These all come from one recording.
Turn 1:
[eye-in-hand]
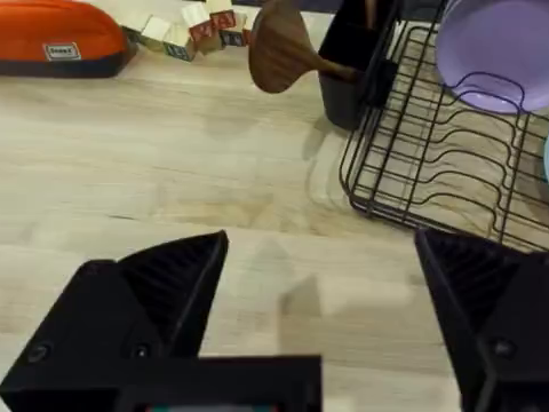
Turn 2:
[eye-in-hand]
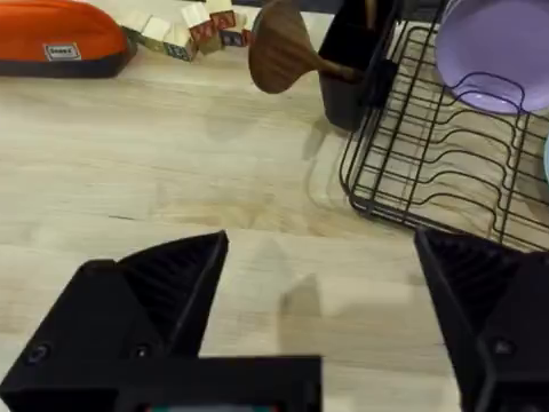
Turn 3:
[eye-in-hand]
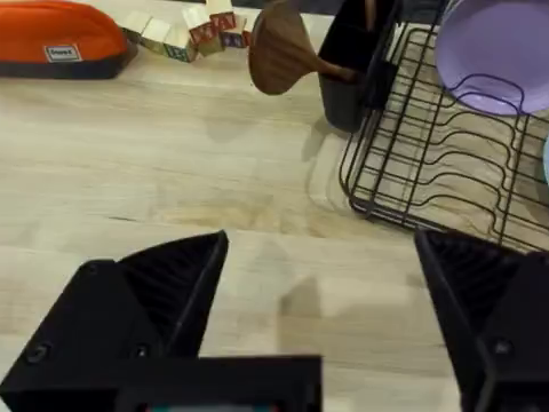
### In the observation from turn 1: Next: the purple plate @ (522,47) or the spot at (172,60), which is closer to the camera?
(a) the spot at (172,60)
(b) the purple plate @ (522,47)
(b) the purple plate @ (522,47)

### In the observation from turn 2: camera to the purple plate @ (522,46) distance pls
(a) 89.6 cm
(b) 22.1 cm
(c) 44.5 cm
(c) 44.5 cm

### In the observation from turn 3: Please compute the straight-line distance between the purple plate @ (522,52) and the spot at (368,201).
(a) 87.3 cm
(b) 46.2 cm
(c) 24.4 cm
(c) 24.4 cm

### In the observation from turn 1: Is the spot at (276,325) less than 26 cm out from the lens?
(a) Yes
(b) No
(b) No

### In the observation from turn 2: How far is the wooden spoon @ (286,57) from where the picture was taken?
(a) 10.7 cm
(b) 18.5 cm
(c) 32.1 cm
(c) 32.1 cm

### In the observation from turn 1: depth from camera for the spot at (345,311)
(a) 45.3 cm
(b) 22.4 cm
(a) 45.3 cm

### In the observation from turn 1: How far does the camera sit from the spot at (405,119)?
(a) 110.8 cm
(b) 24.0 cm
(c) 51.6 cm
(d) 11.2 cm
(c) 51.6 cm

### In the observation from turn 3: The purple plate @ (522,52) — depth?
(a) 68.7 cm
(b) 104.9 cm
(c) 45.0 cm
(c) 45.0 cm

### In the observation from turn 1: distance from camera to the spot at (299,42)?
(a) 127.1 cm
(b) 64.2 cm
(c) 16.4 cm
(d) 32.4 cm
(d) 32.4 cm

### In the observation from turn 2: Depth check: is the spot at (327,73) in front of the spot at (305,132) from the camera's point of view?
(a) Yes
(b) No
(a) Yes

